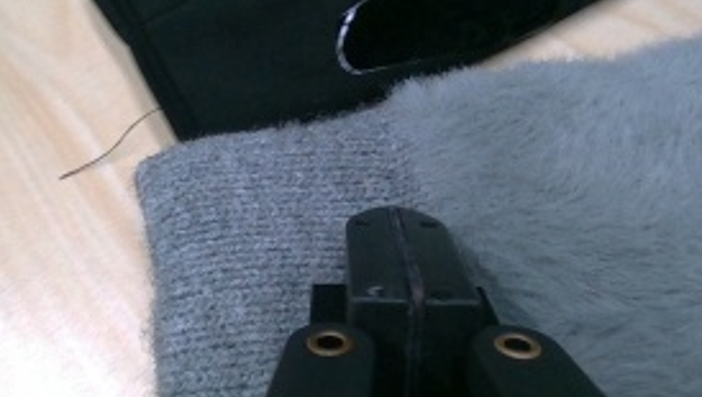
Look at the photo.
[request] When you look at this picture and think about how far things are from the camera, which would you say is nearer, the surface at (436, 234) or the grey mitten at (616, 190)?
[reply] The surface at (436, 234).
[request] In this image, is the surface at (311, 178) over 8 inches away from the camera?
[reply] No.
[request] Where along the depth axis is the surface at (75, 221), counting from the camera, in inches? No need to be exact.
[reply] About 6 inches.
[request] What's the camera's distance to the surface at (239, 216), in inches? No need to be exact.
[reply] About 4 inches.
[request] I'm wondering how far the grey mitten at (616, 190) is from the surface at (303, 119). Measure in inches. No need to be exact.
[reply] About 3 inches.
